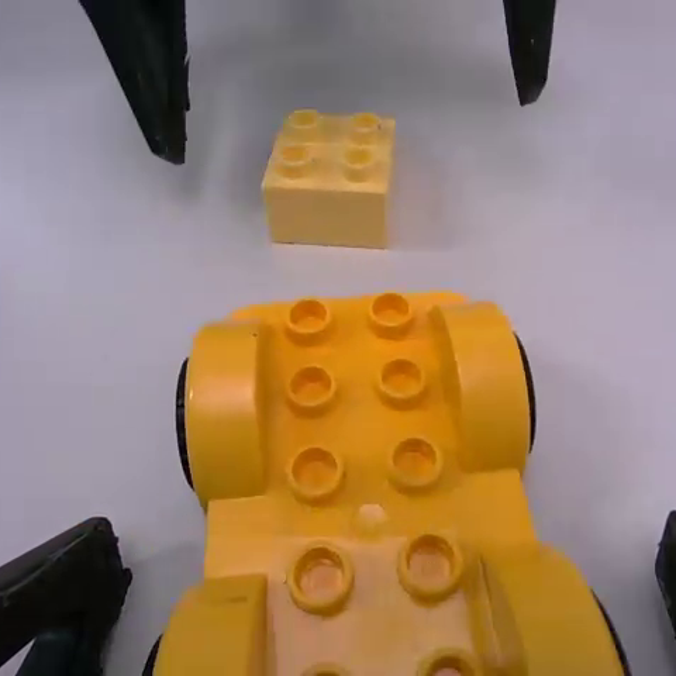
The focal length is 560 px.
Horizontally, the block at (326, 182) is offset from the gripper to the left.
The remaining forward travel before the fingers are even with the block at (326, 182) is 7.4 cm.
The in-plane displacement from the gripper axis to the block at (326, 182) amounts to 1.6 cm left and 4.9 cm up.
